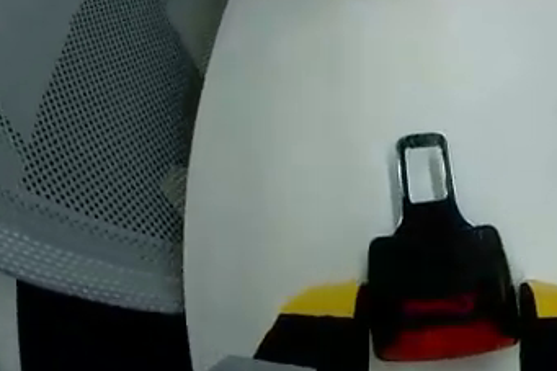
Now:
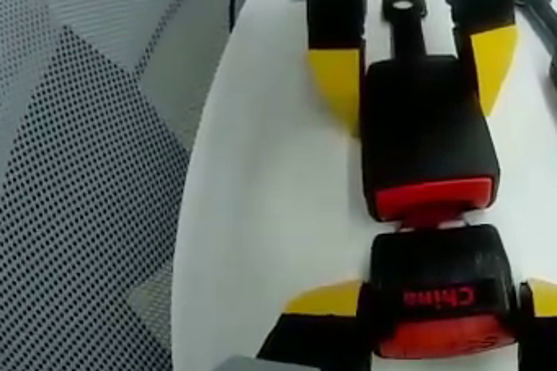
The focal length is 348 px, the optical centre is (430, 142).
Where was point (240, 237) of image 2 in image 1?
[269, 14]
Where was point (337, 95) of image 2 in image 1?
out of view
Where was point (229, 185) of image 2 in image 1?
out of view
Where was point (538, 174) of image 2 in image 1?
out of view
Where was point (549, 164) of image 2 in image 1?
out of view
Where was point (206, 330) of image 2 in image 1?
[235, 70]
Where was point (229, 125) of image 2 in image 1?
out of view
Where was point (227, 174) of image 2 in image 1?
out of view
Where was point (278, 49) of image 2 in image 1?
out of view
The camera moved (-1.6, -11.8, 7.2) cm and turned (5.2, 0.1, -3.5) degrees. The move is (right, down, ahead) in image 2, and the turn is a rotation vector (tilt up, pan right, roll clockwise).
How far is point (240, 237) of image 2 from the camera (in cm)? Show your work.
Match in image 1: (269, 14)
Lens distortion: too large to triangulate
Estimated depth ≈ 13.9 cm
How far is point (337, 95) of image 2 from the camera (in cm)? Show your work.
Match in image 1: out of view, so can't triangulate
Estimated depth ≈ 14.3 cm
